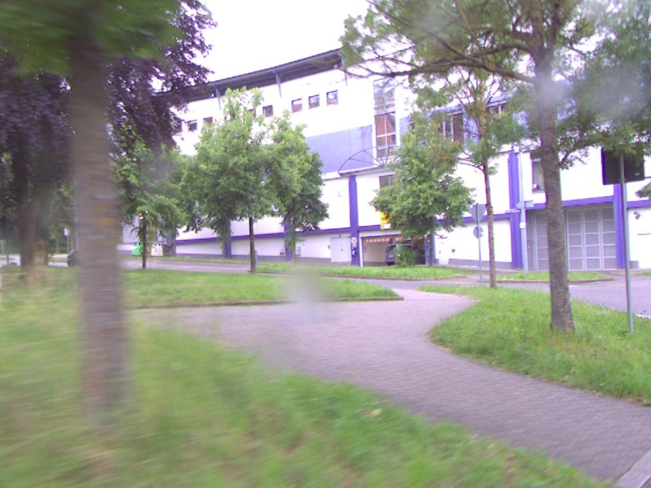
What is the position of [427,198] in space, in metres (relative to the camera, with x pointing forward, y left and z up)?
(43.94, -6.53, 2.89)

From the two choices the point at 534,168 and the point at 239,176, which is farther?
the point at 534,168

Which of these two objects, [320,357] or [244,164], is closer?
[320,357]

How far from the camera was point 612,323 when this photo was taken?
10.7 m

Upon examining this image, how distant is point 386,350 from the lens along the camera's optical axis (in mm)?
9125

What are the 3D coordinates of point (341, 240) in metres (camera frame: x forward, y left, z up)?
(59.17, -1.29, 0.31)

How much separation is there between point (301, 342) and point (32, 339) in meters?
5.55

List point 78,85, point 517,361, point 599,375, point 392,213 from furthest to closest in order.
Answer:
point 392,213 > point 517,361 > point 599,375 > point 78,85

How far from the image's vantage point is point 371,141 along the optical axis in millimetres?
57154

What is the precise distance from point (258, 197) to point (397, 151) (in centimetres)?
1769

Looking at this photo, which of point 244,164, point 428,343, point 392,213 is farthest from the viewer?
point 392,213

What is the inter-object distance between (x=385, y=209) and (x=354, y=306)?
3333 centimetres

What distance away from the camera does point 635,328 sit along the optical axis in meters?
10.4

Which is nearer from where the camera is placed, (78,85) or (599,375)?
(78,85)

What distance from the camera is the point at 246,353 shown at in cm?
784

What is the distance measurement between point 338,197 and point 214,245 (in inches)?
570

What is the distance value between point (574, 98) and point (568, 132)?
0.51m

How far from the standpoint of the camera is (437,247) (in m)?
54.0

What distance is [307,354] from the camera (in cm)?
848

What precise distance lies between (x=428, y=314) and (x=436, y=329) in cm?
264

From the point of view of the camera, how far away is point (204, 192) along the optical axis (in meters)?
32.8

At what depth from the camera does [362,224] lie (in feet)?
189

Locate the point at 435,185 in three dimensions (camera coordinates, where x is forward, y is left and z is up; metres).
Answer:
(44.89, -7.19, 3.78)
